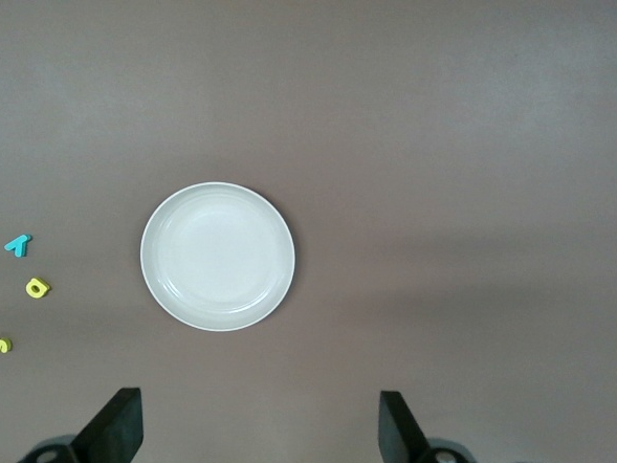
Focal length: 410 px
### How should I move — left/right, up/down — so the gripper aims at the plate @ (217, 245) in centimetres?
Left 8.3 cm / up 2.6 cm

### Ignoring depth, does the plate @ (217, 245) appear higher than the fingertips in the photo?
Yes

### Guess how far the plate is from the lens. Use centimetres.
~53.8 cm

